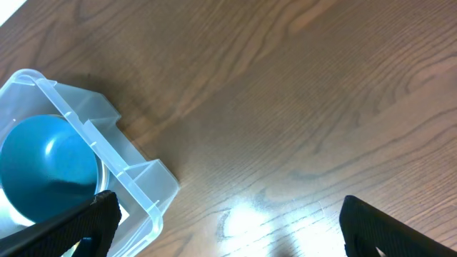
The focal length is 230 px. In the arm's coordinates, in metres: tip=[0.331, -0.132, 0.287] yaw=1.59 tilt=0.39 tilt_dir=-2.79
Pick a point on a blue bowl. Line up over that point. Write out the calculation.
Blue bowl: pixel (48, 160)
Going straight down, the gripper lands at: (251, 138)
Error right in the picture ~ -0.355 m
Error up in the picture ~ -0.043 m
Picture right, in the arm's axes = (cos(yaw), sin(yaw)) = (cos(1.59), sin(1.59)) = (-0.019, 1.000)
Picture up, in the arm's axes = (-sin(yaw), cos(yaw)) = (-1.000, -0.019)
Move = error right * picture right + error up * picture up = -0.355 * (-0.019, 1.000) + (-0.043) * (-1.000, -0.019) = (0.050, -0.354) m
Goal = tip + move = (0.331, -0.132) + (0.050, -0.354) = (0.381, -0.486) m
Length of the move = sqrt(0.050**2 + (-0.354)**2) = 0.358 m
Lined up already (within 0.02 m)? 0.358 >= 0.02, so no
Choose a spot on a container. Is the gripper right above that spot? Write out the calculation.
Container: pixel (33, 96)
Going straight down, the gripper lands at: (251, 138)
Error right in the picture ~ -0.305 m
Error up in the picture ~ 0.066 m
Picture right, in the arm's axes = (cos(yaw), sin(yaw)) = (cos(1.59), sin(1.59)) = (-0.019, 1.000)
Picture up, in the arm's axes = (-sin(yaw), cos(yaw)) = (-1.000, -0.019)
Move = error right * picture right + error up * picture up = -0.305 * (-0.019, 1.000) + 0.066 * (-1.000, -0.019) = (-0.060, -0.306) m
Goal = tip + move = (0.331, -0.132) + (-0.060, -0.306) = (0.271, -0.438) m
Length of the move = sqrt((-0.060)**2 + (-0.306)**2) = 0.312 m
Lined up (within 0.02 m)? 0.312 >= 0.02, so no
